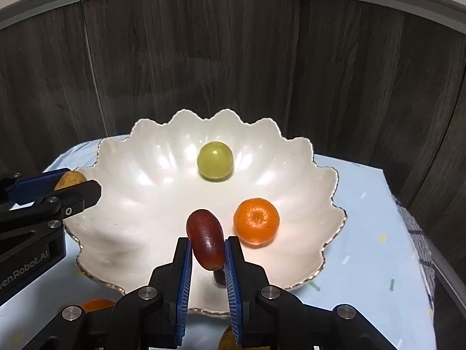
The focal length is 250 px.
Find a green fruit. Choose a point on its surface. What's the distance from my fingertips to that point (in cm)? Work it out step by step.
Where the fingertips would meet: at (209, 247), depth ≈ 12.9 cm
Green fruit: at (215, 156), depth ≈ 30.8 cm
Ahead = object depth − fingertip depth = 30.8 − 12.9 = 17.9 cm
Right of the fingertips ≈ 1.0 cm
Down from the fingertips ≈ -6.4 cm
Distance = √(ahead² + right² + down²) = √(17.9² + 1.0² + (-6.4)²) = 19.0 cm
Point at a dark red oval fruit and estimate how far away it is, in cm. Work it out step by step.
Location: (204, 231)
Opposite edges: (197, 210), (216, 269)
Apparent size = √((216 − 197)² + (269 − 210)²) = 62 px
True size ≈ 3.2 cm
Depth = focal length × true size ÷ apparent size = 250 × 3.2 ÷ 62 = 12.9 cm
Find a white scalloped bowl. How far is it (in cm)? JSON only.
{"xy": [147, 176], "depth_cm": 32.7}
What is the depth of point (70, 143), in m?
0.462
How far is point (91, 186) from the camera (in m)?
0.157
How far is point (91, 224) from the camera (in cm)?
23.4
